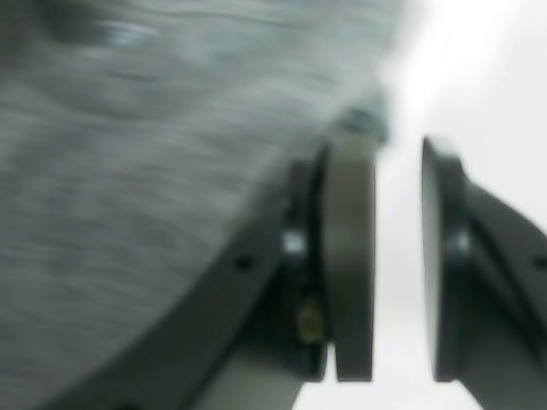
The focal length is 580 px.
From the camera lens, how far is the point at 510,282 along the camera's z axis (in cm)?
7.5

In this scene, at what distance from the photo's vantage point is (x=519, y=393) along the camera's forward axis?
72 mm

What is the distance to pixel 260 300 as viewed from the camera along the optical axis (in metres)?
0.080

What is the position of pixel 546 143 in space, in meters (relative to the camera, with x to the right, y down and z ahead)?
(0.116, -0.026, 0.231)

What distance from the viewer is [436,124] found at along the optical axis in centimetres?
24.5

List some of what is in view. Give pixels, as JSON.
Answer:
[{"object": "grey T-shirt", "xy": [33, 229]}]

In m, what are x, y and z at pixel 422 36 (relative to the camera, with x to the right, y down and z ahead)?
(0.068, -0.077, 0.258)

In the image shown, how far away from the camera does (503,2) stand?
25.2cm

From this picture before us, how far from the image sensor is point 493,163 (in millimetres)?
234

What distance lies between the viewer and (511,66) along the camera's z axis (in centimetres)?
24.3

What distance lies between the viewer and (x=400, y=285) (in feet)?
0.756
